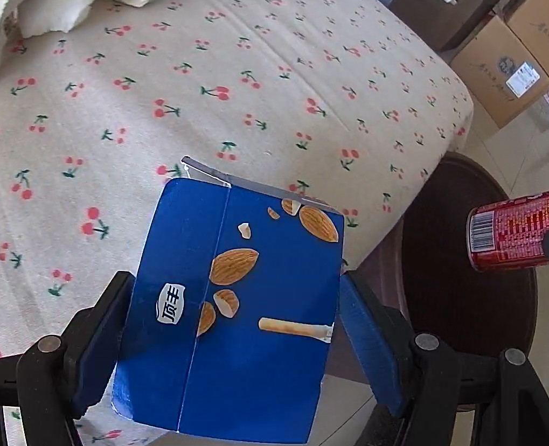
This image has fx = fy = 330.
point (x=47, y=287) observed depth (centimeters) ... 12.4
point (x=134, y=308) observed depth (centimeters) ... 9.3
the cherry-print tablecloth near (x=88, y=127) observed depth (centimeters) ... 15.3
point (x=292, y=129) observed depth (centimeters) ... 19.6
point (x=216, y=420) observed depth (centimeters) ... 9.0
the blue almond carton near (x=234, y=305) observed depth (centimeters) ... 10.2
